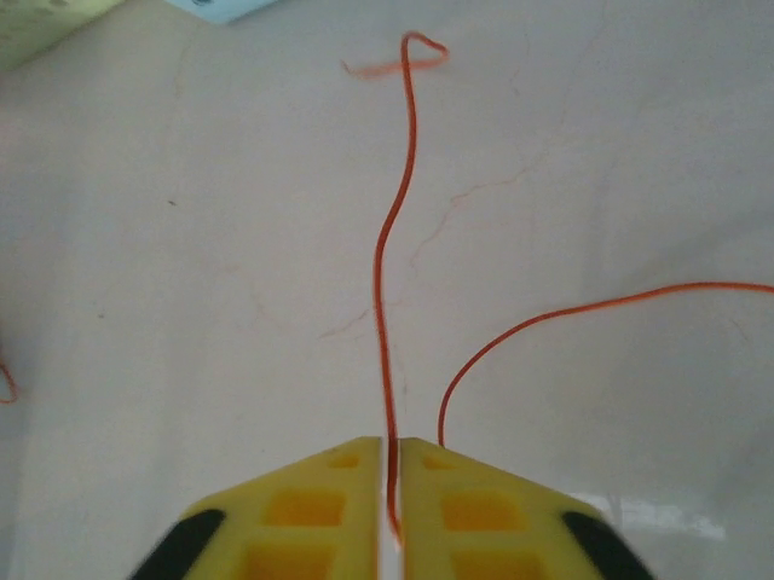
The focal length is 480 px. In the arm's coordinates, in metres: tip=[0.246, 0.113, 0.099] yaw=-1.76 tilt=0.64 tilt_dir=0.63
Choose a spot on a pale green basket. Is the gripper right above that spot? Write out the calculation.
Pale green basket: at (33, 24)
Going straight down, the gripper lands at: (504, 375)
Gap right in the image: about -0.257 m
Gap up in the image: about 0.173 m
Image right, in the arm's axes = (cos(yaw), sin(yaw)) = (cos(-1.76), sin(-1.76)) = (-0.188, -0.982)
Image up, in the arm's axes = (-sin(yaw), cos(yaw)) = (0.982, -0.188)
Move = gap right * image right + gap up * image up = -0.257 * (-0.188, -0.982) + 0.173 * (0.982, -0.188) = (0.218, 0.220) m
Target = tip + move = (0.246, 0.113) + (0.218, 0.220) = (0.464, 0.333) m
Distance to move = sqrt(0.218^2 + 0.220^2) = 0.310 m
Lined up (within 0.02 m)? 0.310 >= 0.02, so no
